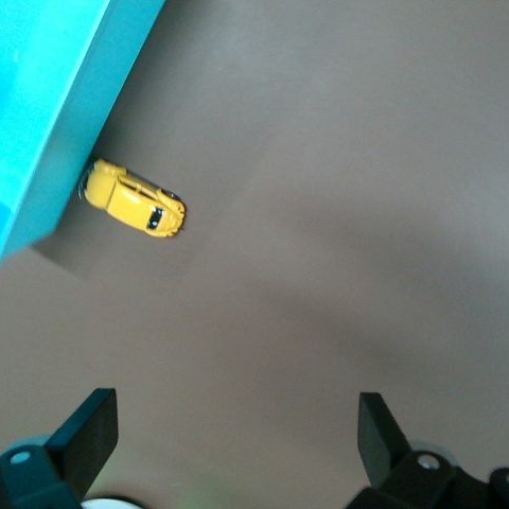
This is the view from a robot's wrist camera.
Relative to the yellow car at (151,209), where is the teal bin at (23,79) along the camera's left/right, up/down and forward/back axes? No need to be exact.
0.13 metres left; 0.14 metres up; 0.01 metres forward

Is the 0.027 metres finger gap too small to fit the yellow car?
yes

